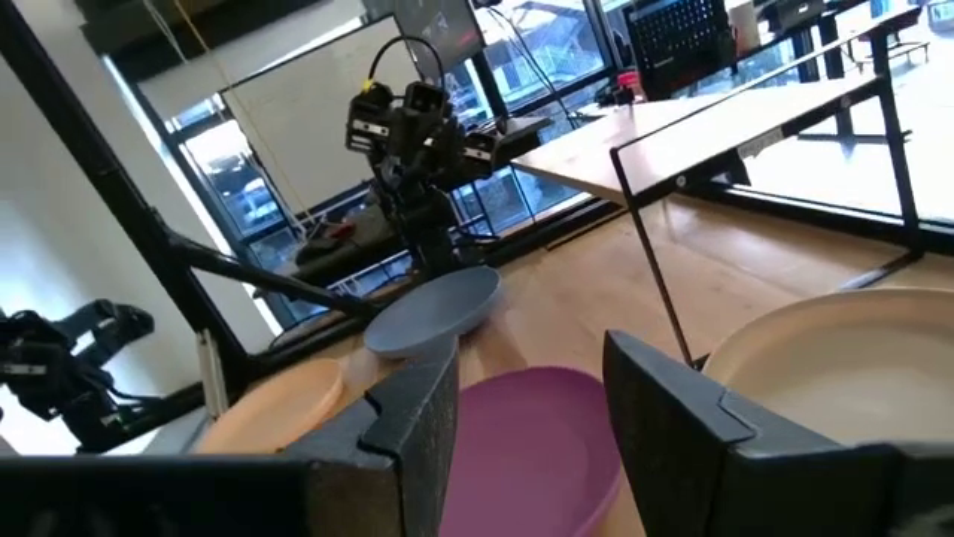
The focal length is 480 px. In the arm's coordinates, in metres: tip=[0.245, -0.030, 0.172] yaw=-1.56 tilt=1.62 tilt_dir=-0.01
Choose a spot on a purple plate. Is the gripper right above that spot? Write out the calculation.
Purple plate: pixel (534, 467)
Going straight down, the gripper lands: below the image
Error right in the image ≈ -0.052 m
Error up in the image ≈ 0.185 m
Image right, in the arm's axes = (cos(yaw), sin(yaw)) = (cos(-1.56), sin(-1.56)) = (0.011, -1.000)
Image up, in the arm's axes = (-sin(yaw), cos(yaw)) = (1.000, 0.011)
Move = error right * image right + error up * image up = -0.052 * (0.011, -1.000) + 0.185 * (1.000, 0.011) = (0.184, 0.054) m
Target = tip + move = (0.245, -0.030) + (0.184, 0.054) = (0.429, 0.024) m
Distance to move = sqrt(0.184^2 + 0.054^2) = 0.192 m
Lined up (within 0.02 m)? 0.192 >= 0.02, so no
